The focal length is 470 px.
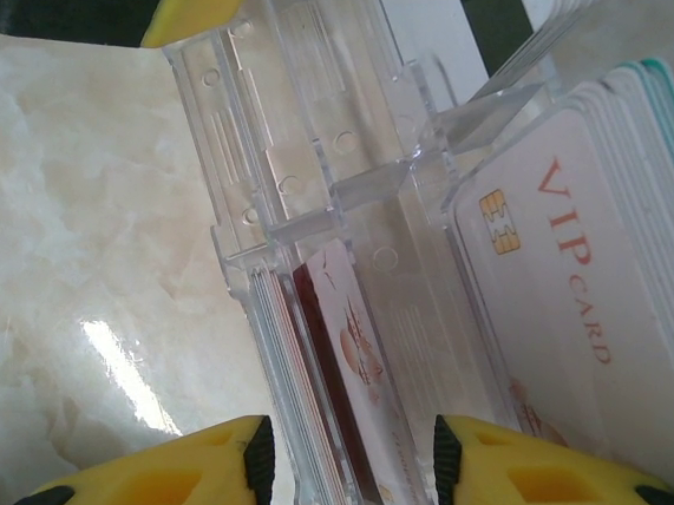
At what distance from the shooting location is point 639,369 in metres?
0.06

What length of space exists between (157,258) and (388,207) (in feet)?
0.33

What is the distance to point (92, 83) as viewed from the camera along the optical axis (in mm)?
209

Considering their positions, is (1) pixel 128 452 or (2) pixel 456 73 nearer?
(2) pixel 456 73

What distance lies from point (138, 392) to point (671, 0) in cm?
25.8

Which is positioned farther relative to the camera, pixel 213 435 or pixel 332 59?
pixel 332 59

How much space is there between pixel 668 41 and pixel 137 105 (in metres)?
0.21

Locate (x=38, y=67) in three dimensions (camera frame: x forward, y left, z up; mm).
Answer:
(214, 135, 84)

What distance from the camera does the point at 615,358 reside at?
65 mm

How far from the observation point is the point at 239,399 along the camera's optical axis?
18.8 cm

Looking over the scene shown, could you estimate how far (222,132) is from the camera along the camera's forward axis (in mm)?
197

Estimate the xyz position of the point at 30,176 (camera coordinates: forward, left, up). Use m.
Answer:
(0.212, 0.138, 0.034)

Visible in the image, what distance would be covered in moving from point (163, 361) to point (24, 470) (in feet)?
0.27

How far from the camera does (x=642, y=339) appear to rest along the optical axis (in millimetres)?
59

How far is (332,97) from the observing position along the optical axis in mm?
189

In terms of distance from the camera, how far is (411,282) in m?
0.18

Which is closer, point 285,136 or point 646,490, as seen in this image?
point 646,490
